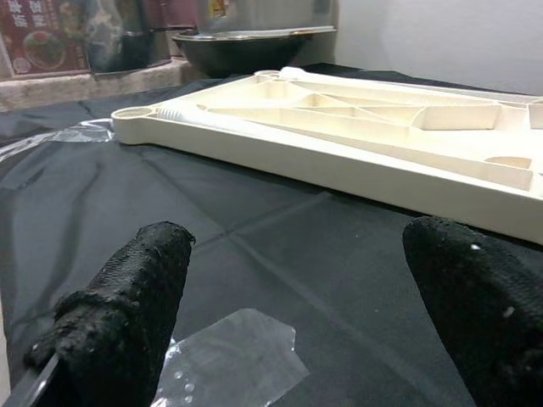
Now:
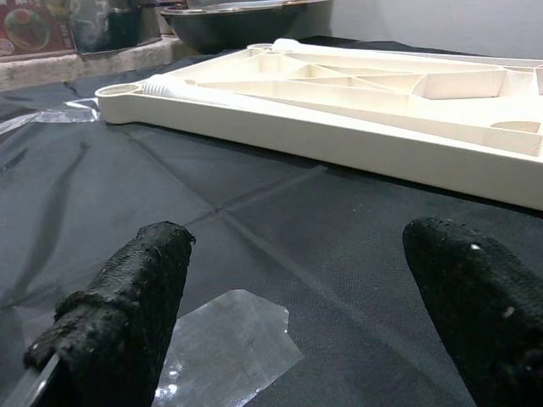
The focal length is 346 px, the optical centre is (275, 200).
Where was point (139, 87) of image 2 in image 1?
[153, 111]
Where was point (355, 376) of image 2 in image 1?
[357, 393]
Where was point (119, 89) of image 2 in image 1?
[133, 112]
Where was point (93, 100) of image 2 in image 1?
[108, 121]
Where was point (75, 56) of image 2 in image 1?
[88, 76]
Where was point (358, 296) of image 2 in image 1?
[360, 318]
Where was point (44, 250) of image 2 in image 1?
[65, 266]
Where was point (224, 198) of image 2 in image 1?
[234, 221]
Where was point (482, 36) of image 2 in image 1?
[479, 70]
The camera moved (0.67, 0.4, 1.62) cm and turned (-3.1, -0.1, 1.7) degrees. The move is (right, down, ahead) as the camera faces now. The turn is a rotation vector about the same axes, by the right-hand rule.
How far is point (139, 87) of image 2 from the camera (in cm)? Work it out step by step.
In image 1: (153, 111)
Lens distortion: small
With the camera's turn undone = (153, 111) rotated by (3.1, 0.1, -1.7) degrees = (149, 95)
Disparity in x = 149 - 139 = 10 px
Pixels from centre = 149 - 275 = -126 px
Depth = (focal length * move right - pixels from centre * move ahead) / disparity = (346 * 0.67 - (-126) * 1.62) / 10 = (231.82 - (-204.12)) / 10 = 435.94 / 10 = 43.6 cm
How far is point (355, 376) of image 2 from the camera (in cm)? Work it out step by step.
In image 1: (357, 393)
Lens distortion: small
With the camera's turn undone = (357, 393) rotated by (3.1, 0.1, -1.7) degrees = (361, 367)
Disparity in y = 367 - 376 = -9 px, too small to triangulate
Depth ~ 14.5 cm
